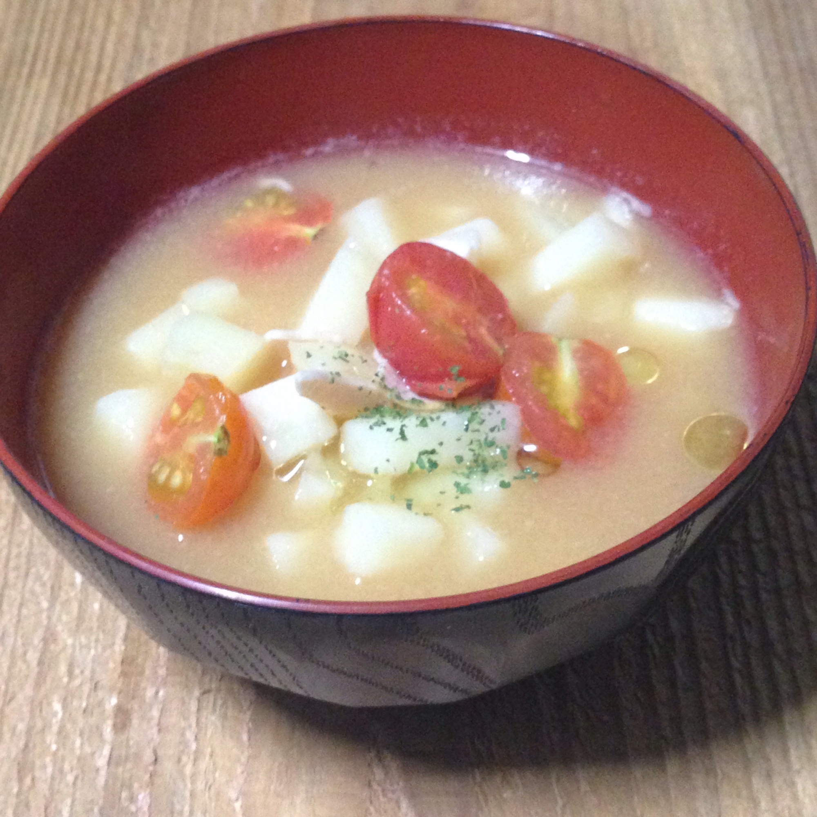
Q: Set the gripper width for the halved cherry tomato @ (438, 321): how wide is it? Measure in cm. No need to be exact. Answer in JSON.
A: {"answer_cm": 2}
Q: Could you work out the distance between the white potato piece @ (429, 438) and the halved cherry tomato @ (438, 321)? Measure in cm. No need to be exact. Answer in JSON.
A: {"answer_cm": 2}
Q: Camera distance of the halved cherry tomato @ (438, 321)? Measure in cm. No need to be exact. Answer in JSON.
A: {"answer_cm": 20}
